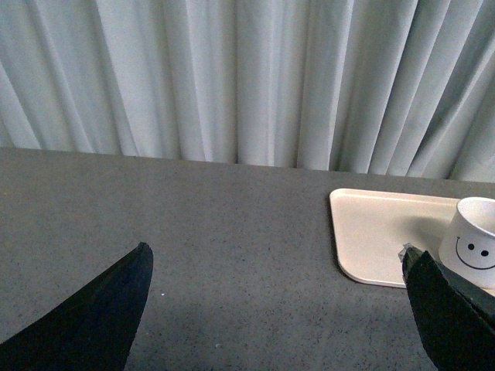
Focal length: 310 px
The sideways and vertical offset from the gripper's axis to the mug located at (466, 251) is 26 cm right and 19 cm down.
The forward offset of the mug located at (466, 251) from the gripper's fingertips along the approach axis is 21 cm.
